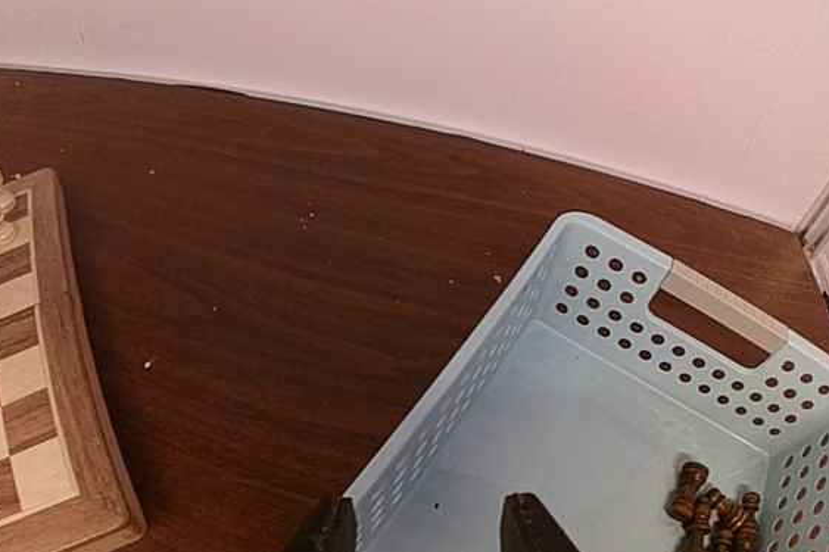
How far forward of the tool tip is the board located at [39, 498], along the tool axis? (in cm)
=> 4
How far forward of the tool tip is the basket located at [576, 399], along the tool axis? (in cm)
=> 15
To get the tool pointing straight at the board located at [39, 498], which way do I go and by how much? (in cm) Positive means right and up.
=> [-18, -8]
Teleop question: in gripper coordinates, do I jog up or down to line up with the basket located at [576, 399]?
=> down
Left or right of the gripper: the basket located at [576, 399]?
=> right
